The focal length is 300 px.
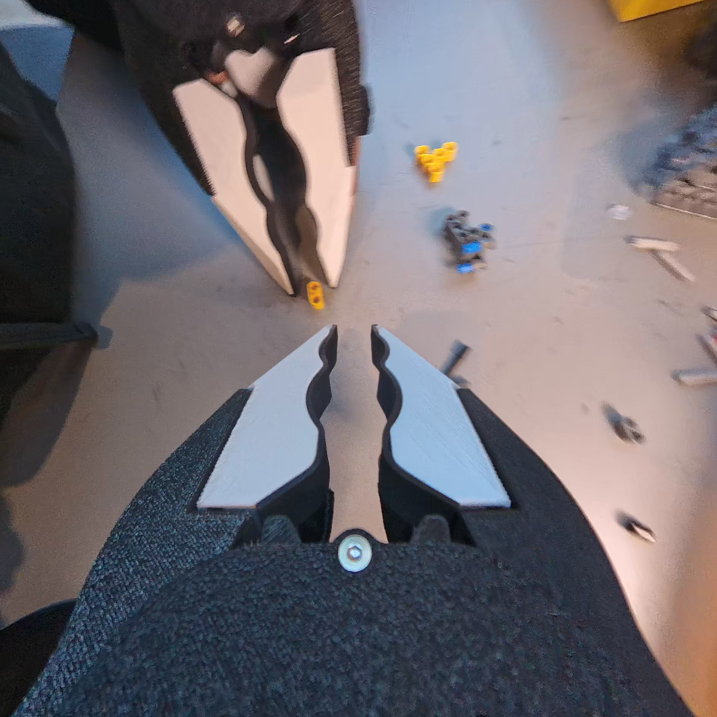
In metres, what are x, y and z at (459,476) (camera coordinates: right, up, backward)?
(0.023, -0.027, -0.069)

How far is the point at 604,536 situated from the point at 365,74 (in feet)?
1.089

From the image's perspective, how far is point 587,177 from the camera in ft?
0.652

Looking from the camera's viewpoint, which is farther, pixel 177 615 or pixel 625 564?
pixel 625 564

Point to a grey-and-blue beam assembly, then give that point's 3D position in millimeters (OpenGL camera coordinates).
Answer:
[467,241], at (63, 67, -172)

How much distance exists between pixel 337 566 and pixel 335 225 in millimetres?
151

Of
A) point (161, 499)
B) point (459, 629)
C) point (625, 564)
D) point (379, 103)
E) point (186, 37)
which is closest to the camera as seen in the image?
point (459, 629)

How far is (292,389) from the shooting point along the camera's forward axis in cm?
9.4

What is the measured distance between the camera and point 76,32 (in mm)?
230

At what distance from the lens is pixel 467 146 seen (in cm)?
20.5

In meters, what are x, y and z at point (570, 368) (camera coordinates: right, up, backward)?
(0.126, -0.006, -0.179)

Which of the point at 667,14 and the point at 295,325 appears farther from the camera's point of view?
the point at 667,14

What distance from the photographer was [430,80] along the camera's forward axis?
0.215 m

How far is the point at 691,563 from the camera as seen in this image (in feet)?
0.523

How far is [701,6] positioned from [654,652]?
0.421 meters

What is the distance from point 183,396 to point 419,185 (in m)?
0.203

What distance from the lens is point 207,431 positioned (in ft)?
0.262

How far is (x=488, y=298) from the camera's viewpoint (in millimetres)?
188
